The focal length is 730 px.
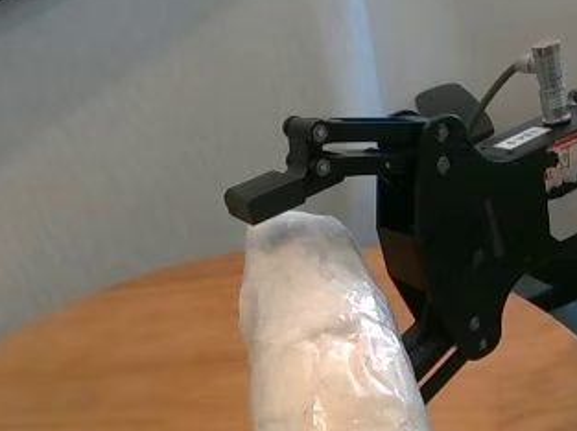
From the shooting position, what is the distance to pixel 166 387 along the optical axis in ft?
1.671

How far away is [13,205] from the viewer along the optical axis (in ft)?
2.264

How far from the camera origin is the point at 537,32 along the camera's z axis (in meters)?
1.209

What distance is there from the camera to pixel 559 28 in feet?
3.917

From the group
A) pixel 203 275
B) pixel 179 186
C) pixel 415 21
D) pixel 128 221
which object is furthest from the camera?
pixel 415 21

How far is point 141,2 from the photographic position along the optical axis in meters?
0.827

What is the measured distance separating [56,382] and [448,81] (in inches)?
37.45

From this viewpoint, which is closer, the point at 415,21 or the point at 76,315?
the point at 76,315

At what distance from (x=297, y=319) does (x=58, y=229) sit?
596 millimetres

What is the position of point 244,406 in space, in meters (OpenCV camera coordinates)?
(-0.029, 0.126, 0.469)

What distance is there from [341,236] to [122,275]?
0.622 m

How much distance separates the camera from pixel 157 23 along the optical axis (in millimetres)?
851

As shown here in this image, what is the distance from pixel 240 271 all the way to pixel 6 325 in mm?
242

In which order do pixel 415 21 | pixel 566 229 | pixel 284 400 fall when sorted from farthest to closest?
pixel 415 21 → pixel 566 229 → pixel 284 400

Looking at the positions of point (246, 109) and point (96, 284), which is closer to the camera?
point (96, 284)

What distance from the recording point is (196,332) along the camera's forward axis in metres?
0.556

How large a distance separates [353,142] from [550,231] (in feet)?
0.284

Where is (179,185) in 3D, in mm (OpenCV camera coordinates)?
(-132, -35, 893)

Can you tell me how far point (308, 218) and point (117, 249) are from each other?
609 mm

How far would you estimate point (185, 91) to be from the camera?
897 mm

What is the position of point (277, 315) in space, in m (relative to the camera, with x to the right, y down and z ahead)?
(-0.003, 0.027, 0.192)

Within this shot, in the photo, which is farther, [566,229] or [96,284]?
[96,284]

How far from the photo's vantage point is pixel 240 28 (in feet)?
3.243
